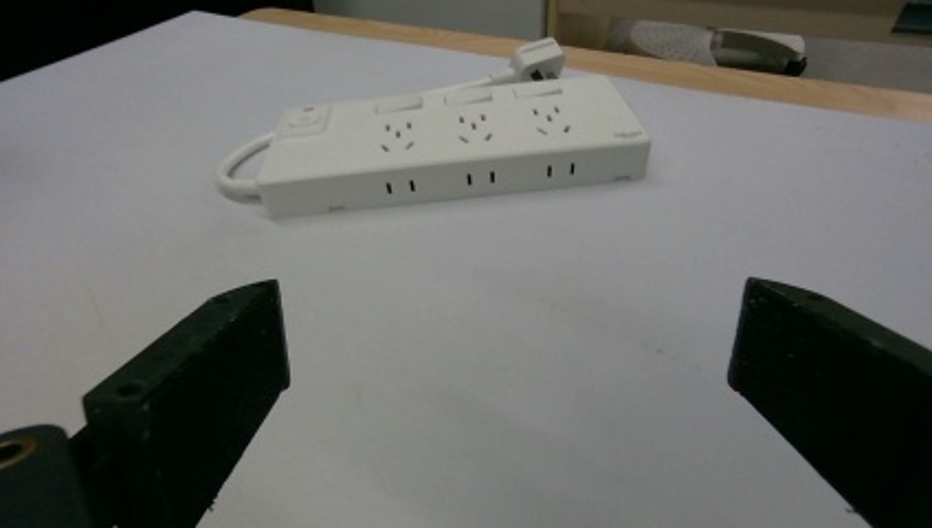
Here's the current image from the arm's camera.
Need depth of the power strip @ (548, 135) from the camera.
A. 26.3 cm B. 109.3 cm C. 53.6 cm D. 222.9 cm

A

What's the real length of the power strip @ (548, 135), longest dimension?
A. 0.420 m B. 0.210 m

B

